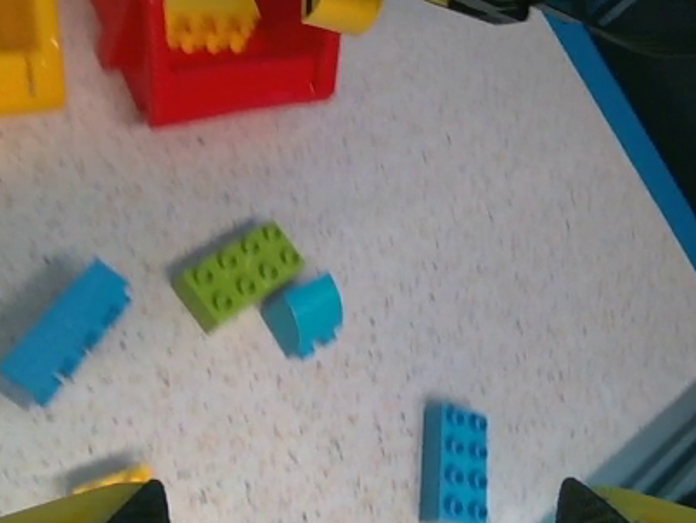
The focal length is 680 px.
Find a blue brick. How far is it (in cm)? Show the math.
Location: (63, 331)
Endpoints: (19, 386), (117, 272)
Apparent size = sqrt((117 - 19)**2 + (386 - 272)**2) = 150 px
True size ~ 6.3 cm
Depth = focal length * true size / apparent size = 680 * 6.3 / 150 = 28.6 cm
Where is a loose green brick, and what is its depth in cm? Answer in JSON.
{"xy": [238, 276], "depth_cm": 34.4}
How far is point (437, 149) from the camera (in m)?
0.484
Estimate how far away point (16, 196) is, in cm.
32.3
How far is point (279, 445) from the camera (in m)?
0.342
